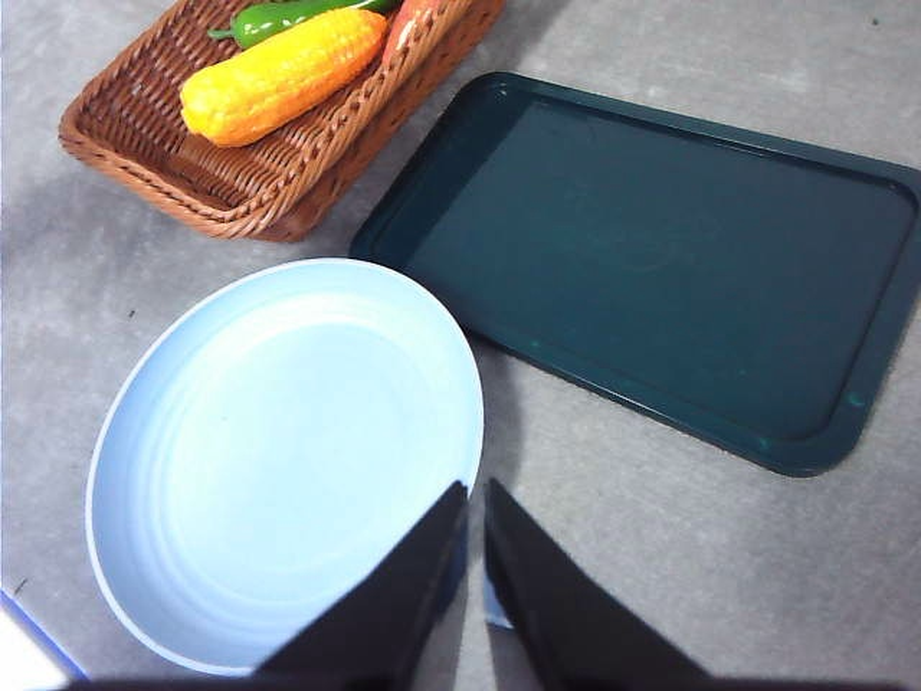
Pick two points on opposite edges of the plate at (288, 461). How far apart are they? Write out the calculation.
Physical span: about 19.1 cm
Edge pixels: (100, 589), (444, 306)
Apparent span = sqrt((444 - 100)^2 + (589 - 306)^2) = 445 px
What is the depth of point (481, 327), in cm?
32.4
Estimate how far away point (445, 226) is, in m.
0.36
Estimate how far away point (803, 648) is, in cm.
23.8
